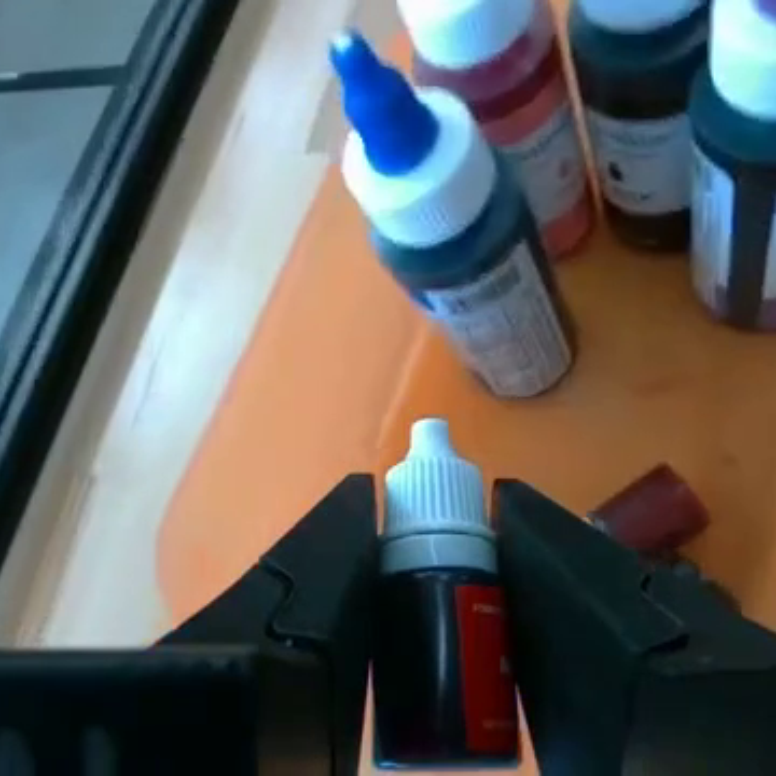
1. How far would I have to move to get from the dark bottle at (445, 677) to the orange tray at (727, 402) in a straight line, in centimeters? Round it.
13 centimeters
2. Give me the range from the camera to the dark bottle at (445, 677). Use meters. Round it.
0.08 meters
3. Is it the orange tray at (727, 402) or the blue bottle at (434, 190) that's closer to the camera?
the blue bottle
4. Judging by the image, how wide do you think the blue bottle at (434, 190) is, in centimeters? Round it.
3 centimeters
